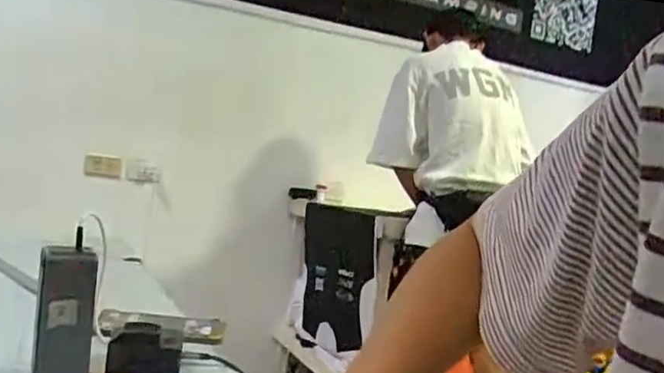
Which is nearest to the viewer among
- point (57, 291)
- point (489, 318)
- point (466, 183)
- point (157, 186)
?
point (489, 318)

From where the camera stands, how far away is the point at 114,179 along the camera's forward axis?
209.8 cm

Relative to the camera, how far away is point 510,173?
5.437ft

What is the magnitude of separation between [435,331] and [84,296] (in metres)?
0.36

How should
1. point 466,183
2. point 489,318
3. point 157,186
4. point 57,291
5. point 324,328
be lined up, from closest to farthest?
point 489,318, point 57,291, point 466,183, point 324,328, point 157,186

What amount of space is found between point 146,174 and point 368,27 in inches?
36.99

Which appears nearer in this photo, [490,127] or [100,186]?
[490,127]

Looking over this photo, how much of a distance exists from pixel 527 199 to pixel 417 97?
1.25 meters

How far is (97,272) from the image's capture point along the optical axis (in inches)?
23.04

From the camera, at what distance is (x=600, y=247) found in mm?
277

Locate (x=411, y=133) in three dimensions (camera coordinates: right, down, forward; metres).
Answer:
(0.220, -0.147, 1.642)

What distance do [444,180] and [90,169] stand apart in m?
1.22

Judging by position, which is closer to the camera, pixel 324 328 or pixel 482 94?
pixel 482 94

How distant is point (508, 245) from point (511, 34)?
2258mm

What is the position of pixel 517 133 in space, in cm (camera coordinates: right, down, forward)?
(52.1, -14.7, 167.6)

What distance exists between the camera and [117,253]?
120.7cm

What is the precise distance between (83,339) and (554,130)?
1.59 metres

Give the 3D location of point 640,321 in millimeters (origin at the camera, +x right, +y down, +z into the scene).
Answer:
(126, 55, 243)

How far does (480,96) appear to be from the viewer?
1.62 meters

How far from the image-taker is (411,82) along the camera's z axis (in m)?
1.53

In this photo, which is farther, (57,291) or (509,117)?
(509,117)

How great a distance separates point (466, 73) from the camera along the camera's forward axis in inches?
62.40

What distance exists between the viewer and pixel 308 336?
2.13 m
